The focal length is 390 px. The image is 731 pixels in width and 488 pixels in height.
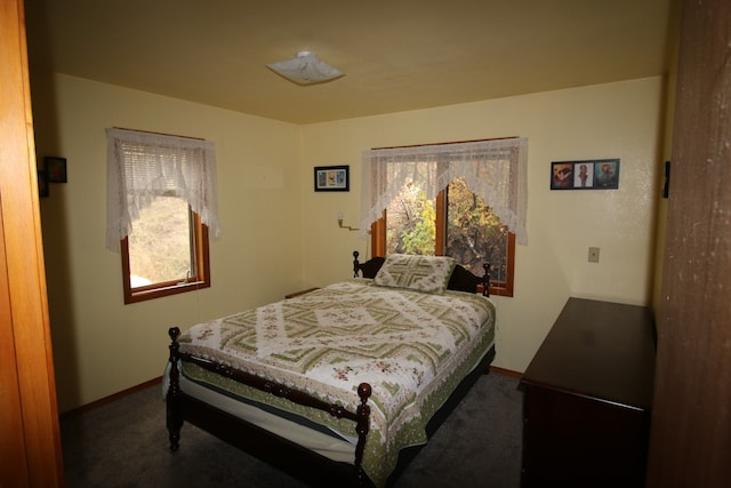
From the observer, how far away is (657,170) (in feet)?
9.03

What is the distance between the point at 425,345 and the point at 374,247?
6.49 ft

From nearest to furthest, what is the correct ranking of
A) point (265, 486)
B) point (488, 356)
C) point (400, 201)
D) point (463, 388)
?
1. point (265, 486)
2. point (463, 388)
3. point (488, 356)
4. point (400, 201)

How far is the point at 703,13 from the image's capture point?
0.54 m

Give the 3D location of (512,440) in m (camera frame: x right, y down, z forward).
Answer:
(0.94, 1.26, 2.51)

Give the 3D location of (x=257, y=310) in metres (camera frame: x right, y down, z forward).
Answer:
(-0.79, 0.48, 2.84)

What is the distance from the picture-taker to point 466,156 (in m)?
3.46

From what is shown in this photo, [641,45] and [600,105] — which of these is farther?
[600,105]

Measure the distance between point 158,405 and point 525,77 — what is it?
3.60 metres

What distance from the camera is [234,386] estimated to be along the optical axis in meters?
2.11

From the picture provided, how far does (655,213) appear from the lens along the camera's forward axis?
9.11 feet

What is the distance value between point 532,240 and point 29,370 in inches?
130

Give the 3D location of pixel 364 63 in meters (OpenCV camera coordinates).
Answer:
(0.00, -1.12, 2.43)

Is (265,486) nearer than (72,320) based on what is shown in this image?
Yes

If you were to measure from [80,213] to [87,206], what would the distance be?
7 centimetres

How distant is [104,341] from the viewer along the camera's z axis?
9.73ft

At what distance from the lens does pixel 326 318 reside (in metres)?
2.70

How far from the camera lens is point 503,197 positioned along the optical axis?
3.34 metres

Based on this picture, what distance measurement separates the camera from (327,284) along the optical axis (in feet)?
14.8

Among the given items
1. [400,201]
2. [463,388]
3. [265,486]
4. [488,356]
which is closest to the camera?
[265,486]

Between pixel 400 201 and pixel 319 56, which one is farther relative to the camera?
pixel 400 201

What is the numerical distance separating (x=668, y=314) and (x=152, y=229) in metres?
3.47

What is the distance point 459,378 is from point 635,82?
241cm
